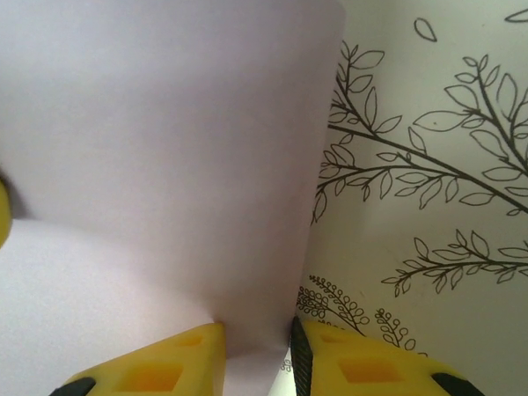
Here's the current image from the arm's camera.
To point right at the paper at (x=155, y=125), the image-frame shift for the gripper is up.
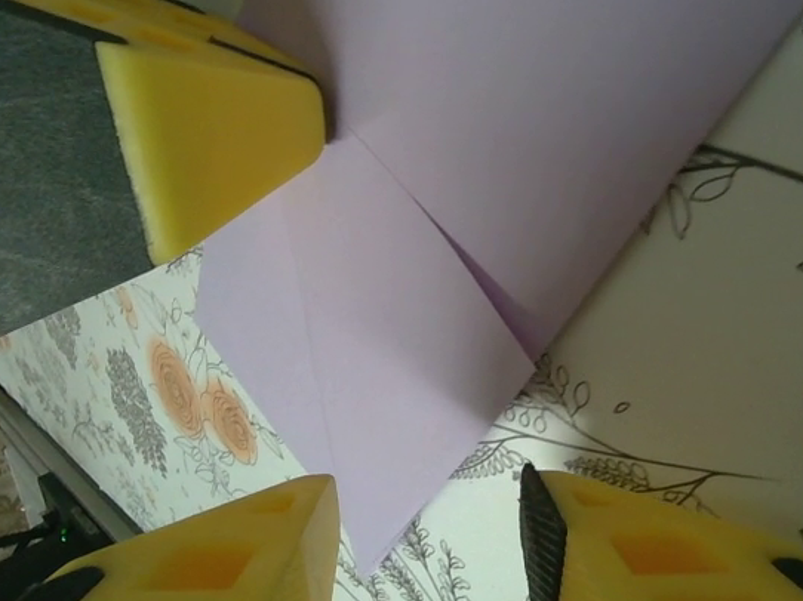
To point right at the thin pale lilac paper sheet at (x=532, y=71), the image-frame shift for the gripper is up.
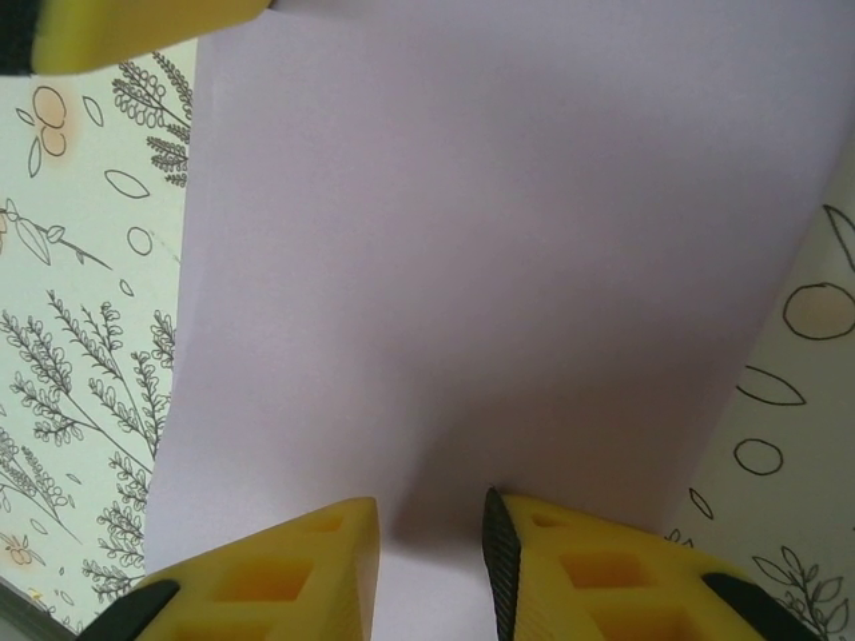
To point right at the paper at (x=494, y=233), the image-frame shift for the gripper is up.
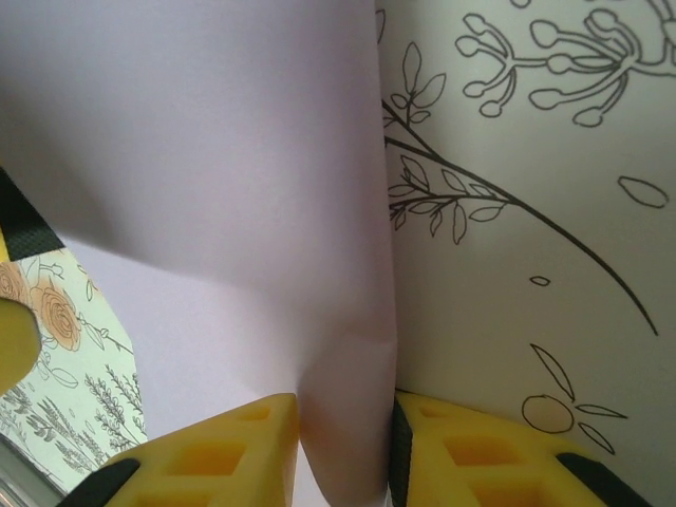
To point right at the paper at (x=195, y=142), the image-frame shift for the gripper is up.
